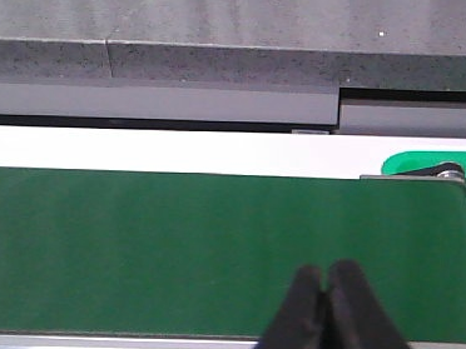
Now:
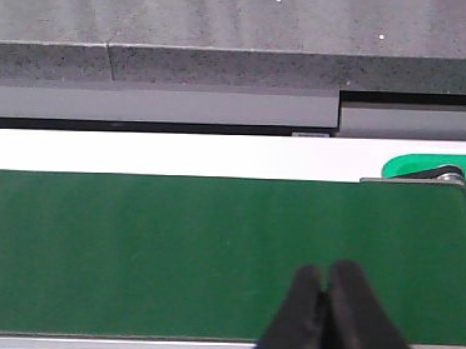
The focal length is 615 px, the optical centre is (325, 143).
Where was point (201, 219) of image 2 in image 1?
[200, 216]
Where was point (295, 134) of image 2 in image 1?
[294, 131]
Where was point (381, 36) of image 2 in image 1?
[381, 33]
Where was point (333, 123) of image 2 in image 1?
[333, 120]
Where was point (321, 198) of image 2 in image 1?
[320, 195]
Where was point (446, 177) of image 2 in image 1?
[446, 174]
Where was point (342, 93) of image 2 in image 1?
[342, 90]
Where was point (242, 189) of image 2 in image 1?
[241, 186]
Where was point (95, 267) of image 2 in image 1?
[94, 264]
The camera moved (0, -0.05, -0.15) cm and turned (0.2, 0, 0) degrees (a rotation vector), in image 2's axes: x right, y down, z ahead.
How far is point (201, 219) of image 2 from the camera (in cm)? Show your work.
Same point in image 1: (200, 216)
Lens distortion: small
With the camera's turn undone = (200, 216) rotated by (-0.2, 0, 0) degrees = (200, 218)
Shift in x = 200 - 201 = -1 px, too small to triangulate
Estimated depth: about 40.2 cm
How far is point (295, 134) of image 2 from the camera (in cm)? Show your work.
Same point in image 1: (294, 131)
Lens distortion: small
With the camera's turn undone = (294, 131) rotated by (-0.2, 0, 0) degrees = (294, 133)
Shift in x = 294 - 295 = -1 px, too small to triangulate
Estimated depth: about 64.6 cm
